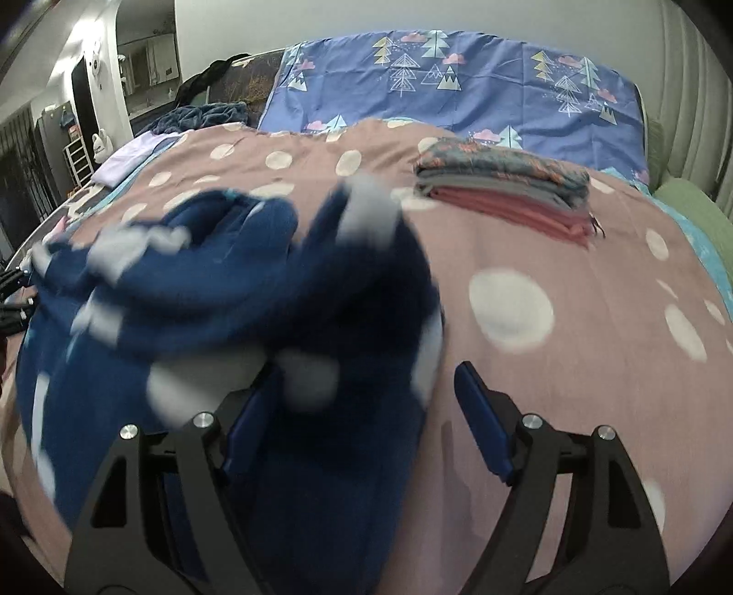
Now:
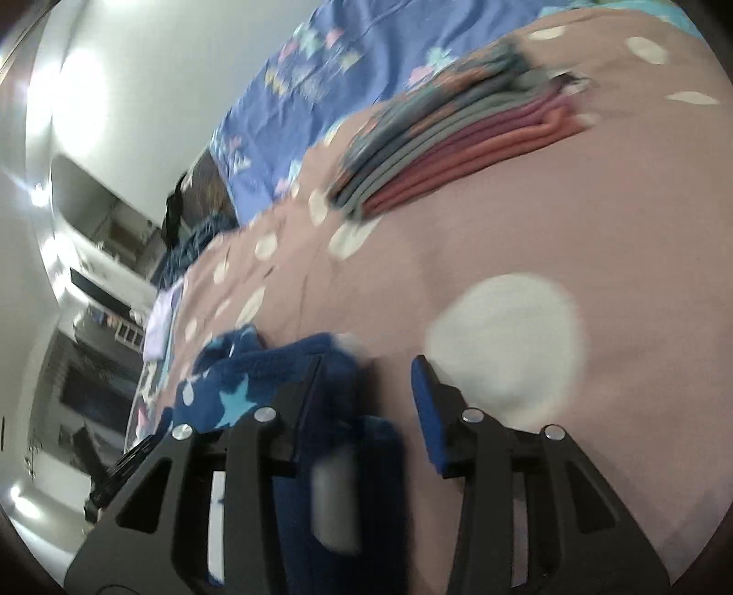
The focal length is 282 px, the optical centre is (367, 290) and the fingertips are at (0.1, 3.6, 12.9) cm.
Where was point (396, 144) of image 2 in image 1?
[485, 173]
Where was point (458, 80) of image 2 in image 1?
[544, 172]
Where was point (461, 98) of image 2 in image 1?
[536, 181]
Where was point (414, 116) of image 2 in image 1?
[507, 168]
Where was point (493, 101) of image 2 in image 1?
[552, 197]
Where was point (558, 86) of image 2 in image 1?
[590, 218]
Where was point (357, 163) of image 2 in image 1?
[455, 162]
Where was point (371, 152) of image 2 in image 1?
[469, 164]
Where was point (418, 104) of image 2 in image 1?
[514, 164]
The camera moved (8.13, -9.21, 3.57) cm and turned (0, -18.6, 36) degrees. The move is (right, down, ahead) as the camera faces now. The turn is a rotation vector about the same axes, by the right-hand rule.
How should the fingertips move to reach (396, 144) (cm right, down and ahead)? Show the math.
Same point in image 1: (485, 173)
Lens distortion: large, but it has little effect on this depth
Without the rotation = (485, 173) rotated by (0, 18.6, -36) degrees = (490, 70)
Shift in x = 490 − 396 = 94 px
Pixels from centre = 490 − 367 = 123 px
Depth = (focal length × move right − pixels from centre × move ahead) ÷ shift = (282 × 8.13 − 123 × 3.57) ÷ 94 = (2292.66 − 439.11) ÷ 94 = 1853.55 ÷ 94 = 19.7 cm
Right of the camera ≈ 2.2 cm
Down from the camera ≈ -11.3 cm
From the fingertips = (right, down, depth) − fingertips = (2.2, -11.3, 19.7) − (0.1, 3.6, 12.9) = (2.1, -14.9, 6.8) cm
Would the fingertips close on that exact spot? no
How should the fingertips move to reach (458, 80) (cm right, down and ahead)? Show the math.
Same point in image 1: (544, 172)
Lens distortion: too large to triangulate
Estimated depth ≈ 15.1 cm
Right of the camera ≈ 6.5 cm
Down from the camera ≈ -15.0 cm
From the fingertips = (right, down, depth) − fingertips = (6.5, -15.0, 15.1) − (0.1, 3.6, 12.9) = (6.4, -18.6, 2.2) cm
Would the fingertips close on that exact spot? no
